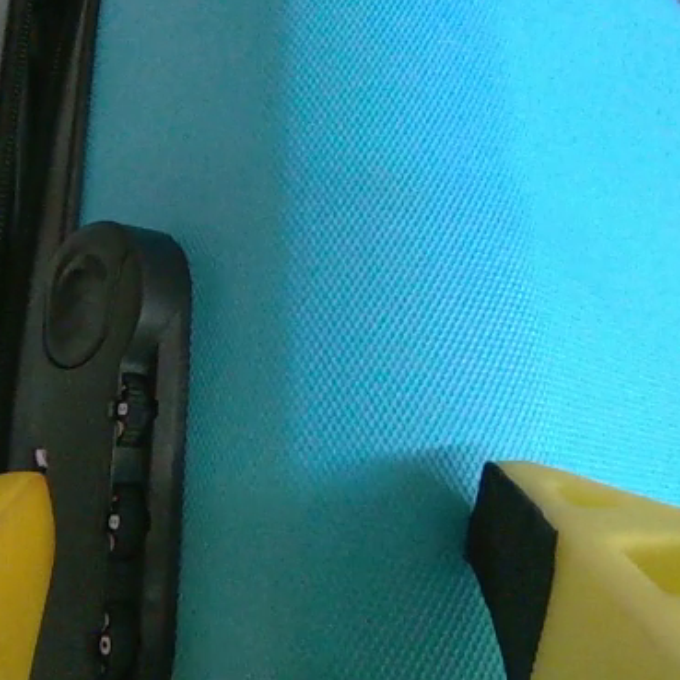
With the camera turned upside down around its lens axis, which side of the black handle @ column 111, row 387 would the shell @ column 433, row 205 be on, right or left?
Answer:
left
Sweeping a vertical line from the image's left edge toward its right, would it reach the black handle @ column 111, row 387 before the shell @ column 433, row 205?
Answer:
yes
